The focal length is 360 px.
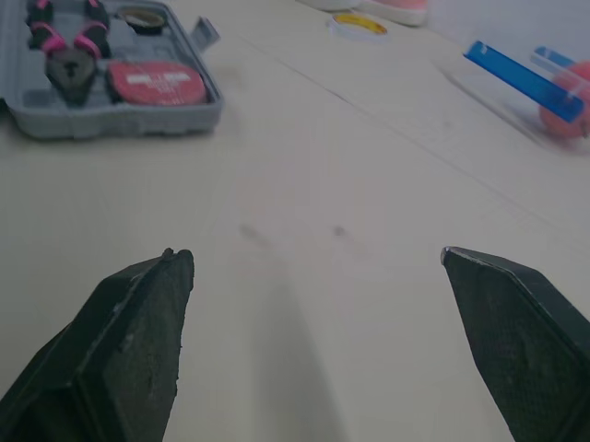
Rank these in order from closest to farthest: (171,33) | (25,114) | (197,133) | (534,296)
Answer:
(534,296), (25,114), (197,133), (171,33)

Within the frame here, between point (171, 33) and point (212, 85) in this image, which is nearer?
point (212, 85)

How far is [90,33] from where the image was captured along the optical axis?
0.269 meters

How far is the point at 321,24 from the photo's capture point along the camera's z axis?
506 mm

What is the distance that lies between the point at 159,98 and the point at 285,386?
7.46 inches

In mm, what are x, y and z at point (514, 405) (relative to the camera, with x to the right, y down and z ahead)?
(42, 36, 69)

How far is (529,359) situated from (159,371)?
70 mm

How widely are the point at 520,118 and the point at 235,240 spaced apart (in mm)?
384

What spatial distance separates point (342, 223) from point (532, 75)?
0.308 meters

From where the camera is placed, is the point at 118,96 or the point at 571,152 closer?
the point at 118,96

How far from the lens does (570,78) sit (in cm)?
35.5

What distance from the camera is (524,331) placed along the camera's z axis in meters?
0.066

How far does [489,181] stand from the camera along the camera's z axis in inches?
11.66

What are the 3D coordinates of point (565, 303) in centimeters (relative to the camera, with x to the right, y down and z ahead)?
(4.7, 1.5, 6.3)

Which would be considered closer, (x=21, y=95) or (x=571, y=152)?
(x=21, y=95)

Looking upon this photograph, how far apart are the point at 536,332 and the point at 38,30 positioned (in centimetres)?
34.2

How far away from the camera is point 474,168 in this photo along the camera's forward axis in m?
0.306

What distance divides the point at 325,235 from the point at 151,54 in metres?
0.216

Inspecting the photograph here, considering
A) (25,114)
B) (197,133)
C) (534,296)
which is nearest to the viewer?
(534,296)

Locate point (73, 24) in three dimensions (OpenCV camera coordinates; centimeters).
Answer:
(-18.8, -16.6, 30.3)

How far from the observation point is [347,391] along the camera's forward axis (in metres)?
0.141

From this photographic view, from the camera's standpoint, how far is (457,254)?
0.093 m

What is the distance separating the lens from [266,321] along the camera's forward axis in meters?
0.157
